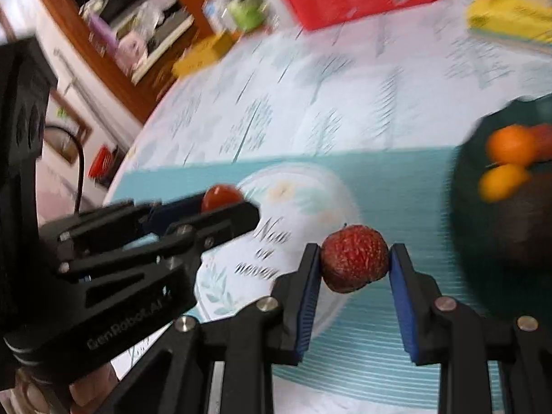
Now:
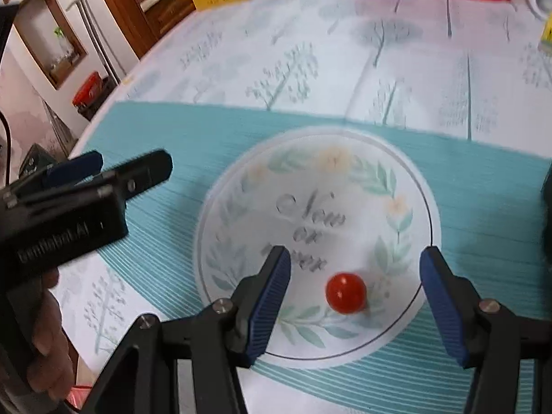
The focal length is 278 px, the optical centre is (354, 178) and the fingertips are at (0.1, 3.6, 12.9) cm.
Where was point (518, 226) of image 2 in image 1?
[435, 216]
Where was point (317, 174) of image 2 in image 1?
[270, 206]
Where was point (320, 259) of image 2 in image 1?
[274, 269]
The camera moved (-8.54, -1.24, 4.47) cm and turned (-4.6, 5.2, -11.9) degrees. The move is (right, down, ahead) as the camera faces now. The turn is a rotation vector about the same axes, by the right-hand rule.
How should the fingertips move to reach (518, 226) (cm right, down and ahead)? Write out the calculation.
In image 1: (435, 216)
Lens distortion: too large to triangulate
Depth by eye ~ 18.8 cm
Right of the camera ~ 12.8 cm
Down from the camera ~ 3.7 cm
Offset = (right, down, depth) - fingertips = (12.8, 3.7, 18.8) - (0.1, 3.6, 12.9) = (12.7, 0.1, 5.9) cm
Would closing now pinch that exact spot? no
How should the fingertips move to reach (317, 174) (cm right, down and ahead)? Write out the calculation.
In image 1: (270, 206)
Lens distortion: small
With the camera's turn undone = (270, 206) rotated by (4.6, -5.2, 11.9) degrees = (240, 163)
Shift in x = 240 - 317 = -77 px
Pixels from centre = 240 - 354 = -114 px
Depth = (focal length * move right - pixels from centre * move ahead) / shift = (278 * (-8.54) - (-114) * 4.47) / (-77) = (-2374.12 - (-509.58)) / (-77) = -1864.54 / (-77) = 24.2 cm
Right of the camera = (x - centre x) * depth / focal length = (317 - 354) * 24.2 / 278 = -3.2 cm
Down from the camera = (y - centre y) * depth / focal length = (174 - 178) * 24.2 / 278 = -0.3 cm
Offset = (right, down, depth) - fingertips = (-3.2, -0.3, 24.2) - (0.1, 3.6, 12.9) = (-3.3, -3.9, 11.3) cm
Would closing now pinch that exact spot? no
